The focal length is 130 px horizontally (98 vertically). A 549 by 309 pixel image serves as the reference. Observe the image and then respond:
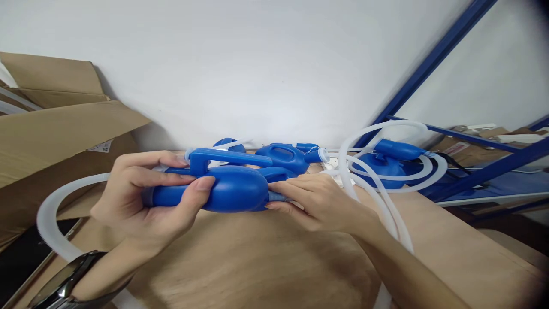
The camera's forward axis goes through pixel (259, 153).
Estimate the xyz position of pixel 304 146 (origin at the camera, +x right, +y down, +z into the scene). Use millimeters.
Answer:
(206, -40, 612)

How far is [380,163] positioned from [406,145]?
0.111m

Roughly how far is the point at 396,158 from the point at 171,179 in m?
0.633

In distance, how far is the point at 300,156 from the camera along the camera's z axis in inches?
17.57

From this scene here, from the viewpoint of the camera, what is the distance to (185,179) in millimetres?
117

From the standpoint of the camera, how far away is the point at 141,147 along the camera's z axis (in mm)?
548

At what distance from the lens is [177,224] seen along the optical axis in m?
0.111

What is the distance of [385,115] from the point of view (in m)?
0.577

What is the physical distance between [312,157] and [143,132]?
2.113 feet

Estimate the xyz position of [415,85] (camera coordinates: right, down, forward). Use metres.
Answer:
(0.569, -0.329, 0.484)

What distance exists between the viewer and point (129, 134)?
49.6 cm

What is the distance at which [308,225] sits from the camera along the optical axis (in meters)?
0.154

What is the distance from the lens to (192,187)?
110mm

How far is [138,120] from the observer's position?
1.405ft

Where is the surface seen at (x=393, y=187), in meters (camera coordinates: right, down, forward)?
(0.443, 0.149, 0.440)

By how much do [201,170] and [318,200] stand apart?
0.423ft

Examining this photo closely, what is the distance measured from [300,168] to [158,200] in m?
0.404
